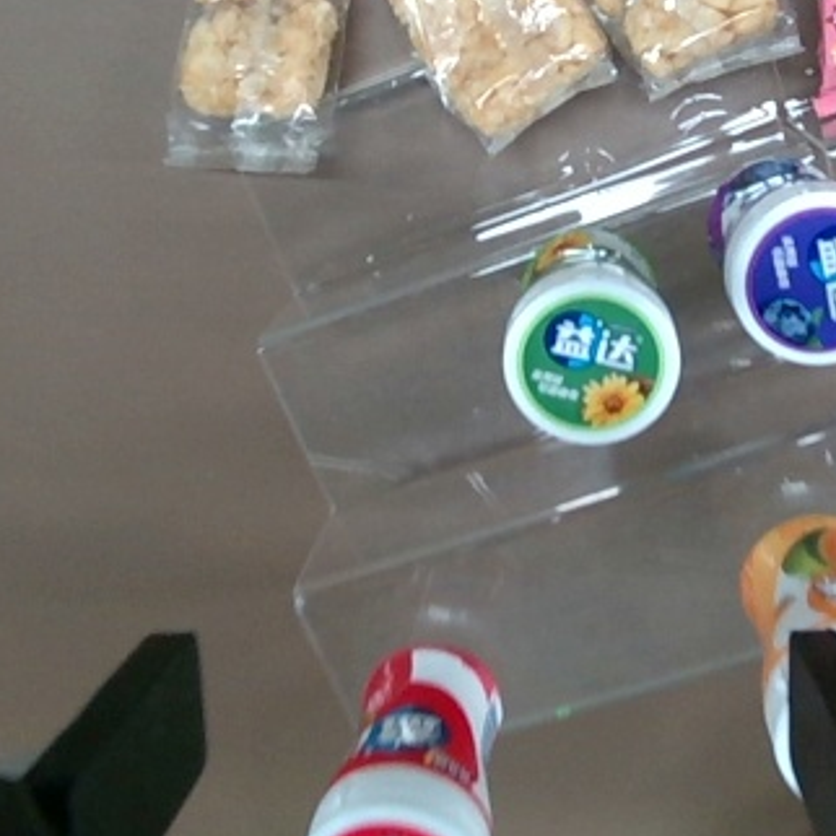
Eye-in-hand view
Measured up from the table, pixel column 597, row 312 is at 17 centimeters.
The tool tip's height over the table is 33 centimeters.
